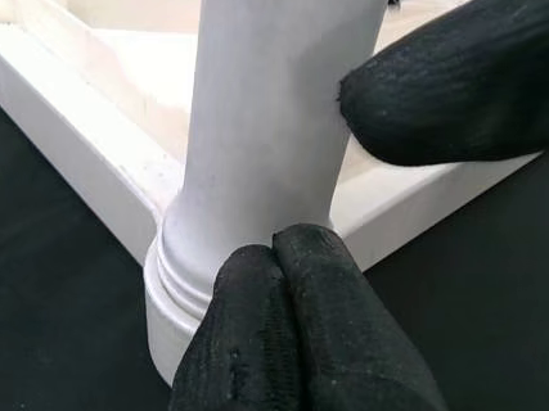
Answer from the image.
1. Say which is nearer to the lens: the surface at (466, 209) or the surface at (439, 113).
surface at (439, 113)
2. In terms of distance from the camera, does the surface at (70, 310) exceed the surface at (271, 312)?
yes
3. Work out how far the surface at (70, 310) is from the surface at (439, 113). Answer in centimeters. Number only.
16
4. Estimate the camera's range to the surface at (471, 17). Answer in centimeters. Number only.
7
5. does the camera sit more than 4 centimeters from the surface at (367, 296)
yes
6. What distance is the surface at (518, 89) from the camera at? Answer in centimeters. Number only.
7
